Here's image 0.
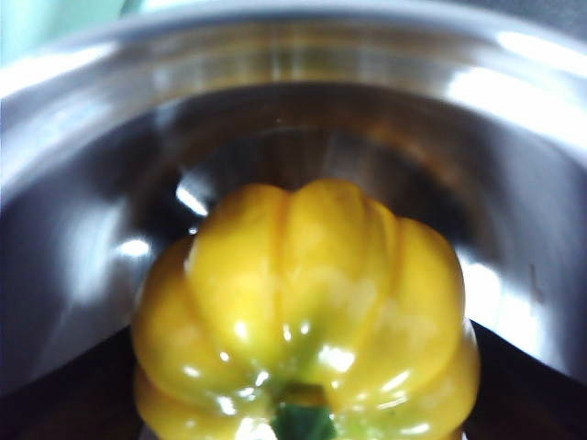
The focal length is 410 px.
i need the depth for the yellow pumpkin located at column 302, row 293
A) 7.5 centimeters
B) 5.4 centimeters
A
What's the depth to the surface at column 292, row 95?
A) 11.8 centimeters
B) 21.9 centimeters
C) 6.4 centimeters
A
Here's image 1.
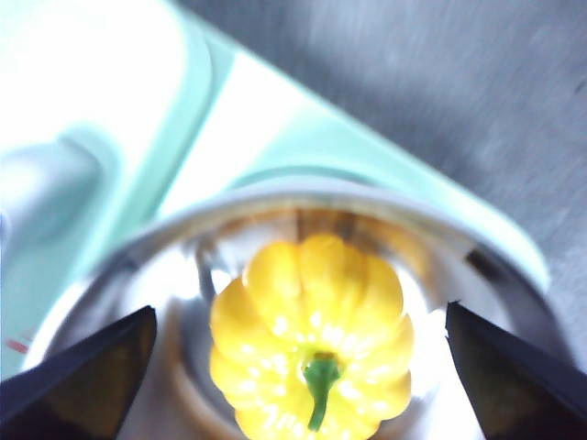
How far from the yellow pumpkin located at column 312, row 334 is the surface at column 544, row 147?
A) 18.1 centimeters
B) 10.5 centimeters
A
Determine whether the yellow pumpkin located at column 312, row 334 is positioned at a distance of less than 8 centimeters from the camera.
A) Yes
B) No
B
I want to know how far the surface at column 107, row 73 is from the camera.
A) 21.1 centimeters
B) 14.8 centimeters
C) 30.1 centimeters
B
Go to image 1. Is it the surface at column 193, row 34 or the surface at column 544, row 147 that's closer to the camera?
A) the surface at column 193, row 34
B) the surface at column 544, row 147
A
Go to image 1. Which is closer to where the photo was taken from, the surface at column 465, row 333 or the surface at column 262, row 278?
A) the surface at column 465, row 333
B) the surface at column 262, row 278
A
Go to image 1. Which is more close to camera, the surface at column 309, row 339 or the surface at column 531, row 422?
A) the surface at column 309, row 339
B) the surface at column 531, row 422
B
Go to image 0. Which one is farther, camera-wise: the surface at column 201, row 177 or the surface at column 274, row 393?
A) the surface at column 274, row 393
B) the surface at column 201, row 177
B
